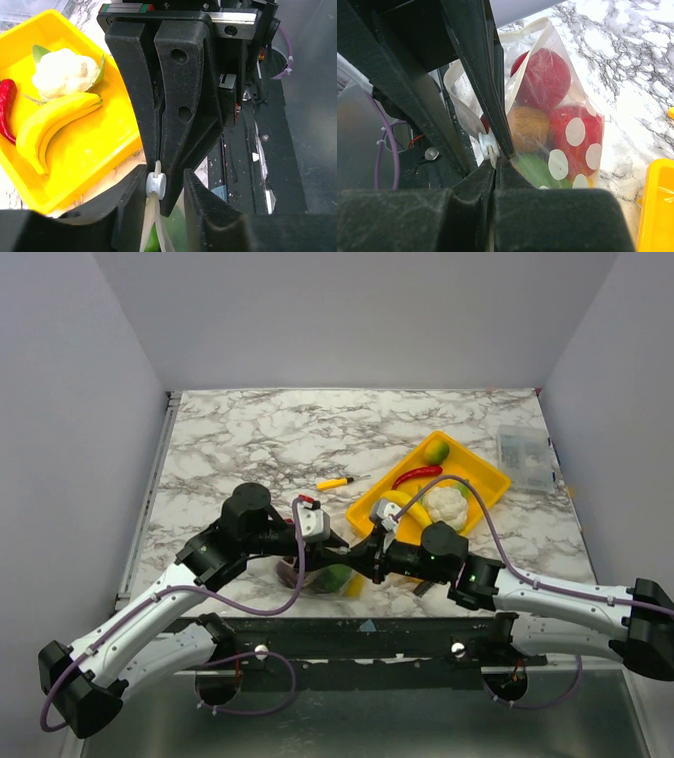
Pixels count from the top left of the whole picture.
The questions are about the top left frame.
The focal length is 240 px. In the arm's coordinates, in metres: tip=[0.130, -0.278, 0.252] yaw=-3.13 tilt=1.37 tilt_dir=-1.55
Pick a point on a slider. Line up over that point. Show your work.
Slider: pixel (154, 185)
Where the gripper would land: (163, 174)
Gap right in the picture: about -0.006 m
Gap up in the picture: about -0.007 m
Picture right, in the arm's axes = (cos(yaw), sin(yaw)) = (cos(-3.13), sin(-3.13)) = (-1.000, -0.012)
Picture up, in the arm's axes = (-sin(yaw), cos(yaw)) = (0.012, -1.000)
Move = gap right * picture right + gap up * picture up = -0.006 * (-1.000, -0.012) + (-0.007) * (0.012, -1.000) = (0.006, 0.007) m
Goal = tip + move = (0.130, -0.278) + (0.006, 0.007) = (0.136, -0.271) m
Distance to move = sqrt(0.006^2 + 0.007^2) = 0.009 m
Lined up before moving (within 0.02 m)? 0.009 < 0.02, so yes
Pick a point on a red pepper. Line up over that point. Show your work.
Red pepper: pixel (3, 109)
Where the gripper would land: (163, 174)
Gap right in the picture: about -0.311 m
Gap up in the picture: about 0.206 m
Picture right, in the arm's axes = (cos(yaw), sin(yaw)) = (cos(-3.13), sin(-3.13)) = (-1.000, -0.012)
Picture up, in the arm's axes = (-sin(yaw), cos(yaw)) = (0.012, -1.000)
Move = gap right * picture right + gap up * picture up = -0.311 * (-1.000, -0.012) + 0.206 * (0.012, -1.000) = (0.313, -0.202) m
Goal = tip + move = (0.130, -0.278) + (0.313, -0.202) = (0.443, -0.480) m
Distance to move = sqrt(0.313^2 + (-0.202)^2) = 0.373 m
Lined up before moving (within 0.02 m)? 0.373 >= 0.02, so no
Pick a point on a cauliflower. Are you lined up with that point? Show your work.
Cauliflower: pixel (64, 70)
Where the gripper would land: (163, 174)
Gap right in the picture: about -0.183 m
Gap up in the picture: about 0.243 m
Picture right, in the arm's axes = (cos(yaw), sin(yaw)) = (cos(-3.13), sin(-3.13)) = (-1.000, -0.012)
Picture up, in the arm's axes = (-sin(yaw), cos(yaw)) = (0.012, -1.000)
Move = gap right * picture right + gap up * picture up = -0.183 * (-1.000, -0.012) + 0.243 * (0.012, -1.000) = (0.186, -0.241) m
Goal = tip + move = (0.130, -0.278) + (0.186, -0.241) = (0.316, -0.519) m
Distance to move = sqrt(0.186^2 + (-0.241)^2) = 0.304 m
Lined up (within 0.02 m)? 0.304 >= 0.02, so no
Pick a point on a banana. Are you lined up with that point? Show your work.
Banana: pixel (52, 124)
Where the gripper would land: (163, 174)
Gap right in the picture: about -0.198 m
Gap up in the picture: about 0.157 m
Picture right, in the arm's axes = (cos(yaw), sin(yaw)) = (cos(-3.13), sin(-3.13)) = (-1.000, -0.012)
Picture up, in the arm's axes = (-sin(yaw), cos(yaw)) = (0.012, -1.000)
Move = gap right * picture right + gap up * picture up = -0.198 * (-1.000, -0.012) + 0.157 * (0.012, -1.000) = (0.200, -0.155) m
Goal = tip + move = (0.130, -0.278) + (0.200, -0.155) = (0.330, -0.433) m
Distance to move = sqrt(0.200^2 + (-0.155)^2) = 0.253 m
Lined up (within 0.02 m)? 0.253 >= 0.02, so no
